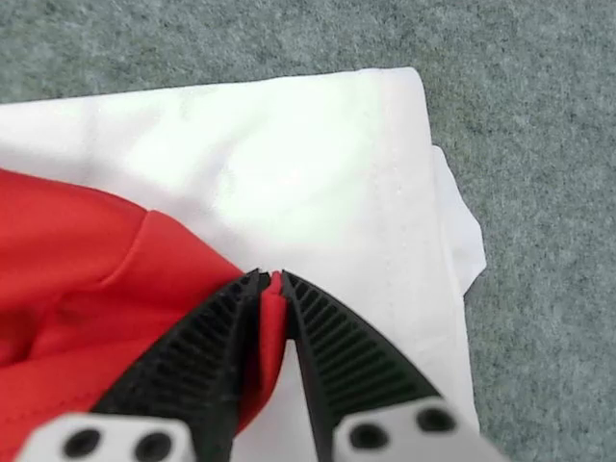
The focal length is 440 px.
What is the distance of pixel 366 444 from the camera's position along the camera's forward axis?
77 millimetres

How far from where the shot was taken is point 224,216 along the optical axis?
147 millimetres

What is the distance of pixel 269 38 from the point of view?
164mm

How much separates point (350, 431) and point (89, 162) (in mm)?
112

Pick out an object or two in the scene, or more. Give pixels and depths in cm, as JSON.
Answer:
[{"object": "flat white fabric shirt", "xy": [318, 173], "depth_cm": 15.2}]

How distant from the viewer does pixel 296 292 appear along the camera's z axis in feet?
0.40

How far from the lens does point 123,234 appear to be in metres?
0.12

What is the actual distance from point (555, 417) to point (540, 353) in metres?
0.03

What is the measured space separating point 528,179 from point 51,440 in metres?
0.19

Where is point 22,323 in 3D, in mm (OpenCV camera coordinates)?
(-75, 26, 117)

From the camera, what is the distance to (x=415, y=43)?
0.18m

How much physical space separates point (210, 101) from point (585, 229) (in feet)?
0.57

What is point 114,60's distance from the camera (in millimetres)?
147

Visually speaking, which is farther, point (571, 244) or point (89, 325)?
point (571, 244)

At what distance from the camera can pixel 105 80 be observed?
145mm

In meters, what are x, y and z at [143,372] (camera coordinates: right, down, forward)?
(-0.033, 0.031, 0.091)

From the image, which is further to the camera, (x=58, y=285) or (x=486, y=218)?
(x=486, y=218)

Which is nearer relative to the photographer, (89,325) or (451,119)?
(89,325)
